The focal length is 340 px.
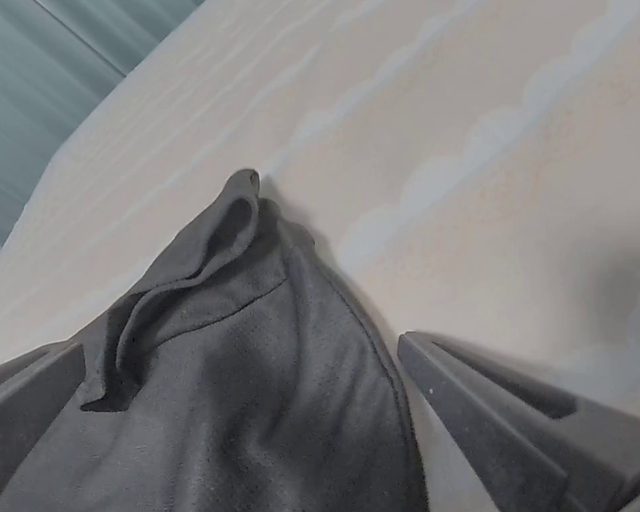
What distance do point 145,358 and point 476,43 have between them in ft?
0.65

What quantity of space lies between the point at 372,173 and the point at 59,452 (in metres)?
0.22

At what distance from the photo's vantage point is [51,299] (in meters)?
0.27

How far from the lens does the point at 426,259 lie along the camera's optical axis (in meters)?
0.11

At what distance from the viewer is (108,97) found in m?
0.84

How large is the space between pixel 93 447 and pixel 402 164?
0.19 meters

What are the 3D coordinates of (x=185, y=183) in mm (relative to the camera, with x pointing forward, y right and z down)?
(223, -93, -48)

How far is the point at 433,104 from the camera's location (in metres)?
0.13

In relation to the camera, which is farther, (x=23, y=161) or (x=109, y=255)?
(x=23, y=161)

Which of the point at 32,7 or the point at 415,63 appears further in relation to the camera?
the point at 32,7

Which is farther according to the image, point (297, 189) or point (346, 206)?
point (297, 189)

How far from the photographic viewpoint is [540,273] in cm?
8.9

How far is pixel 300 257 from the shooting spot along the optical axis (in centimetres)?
12.4

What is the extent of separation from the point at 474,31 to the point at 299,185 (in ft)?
0.36

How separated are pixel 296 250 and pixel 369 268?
0.087 ft

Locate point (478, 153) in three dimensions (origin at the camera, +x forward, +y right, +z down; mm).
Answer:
(114, 56, -32)

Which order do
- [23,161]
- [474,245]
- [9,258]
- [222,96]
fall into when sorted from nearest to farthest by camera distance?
[474,245], [222,96], [9,258], [23,161]

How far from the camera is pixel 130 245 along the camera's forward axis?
0.23 meters

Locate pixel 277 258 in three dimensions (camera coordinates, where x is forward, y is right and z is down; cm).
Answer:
(13.3, -1.6, 0.1)

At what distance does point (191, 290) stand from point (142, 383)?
0.04 m

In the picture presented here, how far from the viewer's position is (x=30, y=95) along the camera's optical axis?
104.3 cm

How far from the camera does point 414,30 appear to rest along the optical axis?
6.35 inches

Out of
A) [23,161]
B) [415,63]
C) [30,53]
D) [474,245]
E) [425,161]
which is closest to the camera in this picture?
[474,245]
